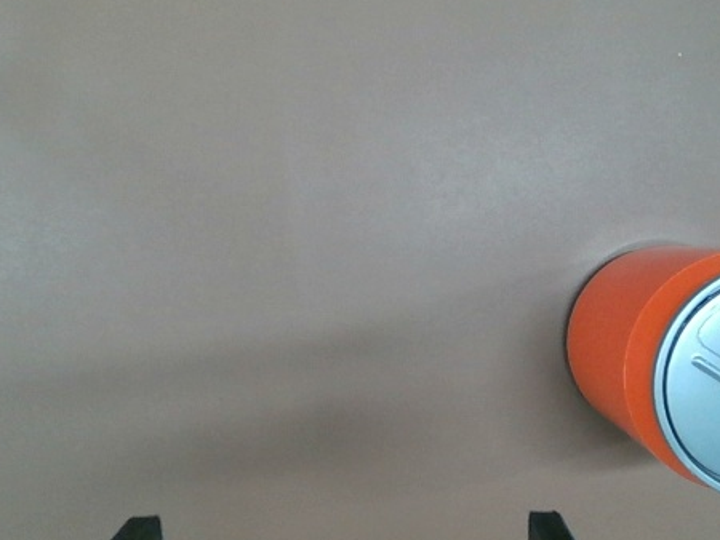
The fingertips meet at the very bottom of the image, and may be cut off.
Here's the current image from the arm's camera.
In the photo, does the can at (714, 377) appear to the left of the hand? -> no
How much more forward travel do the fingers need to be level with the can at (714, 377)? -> 9.7 inches
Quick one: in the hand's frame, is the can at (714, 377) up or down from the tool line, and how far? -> down by 0.9 inches
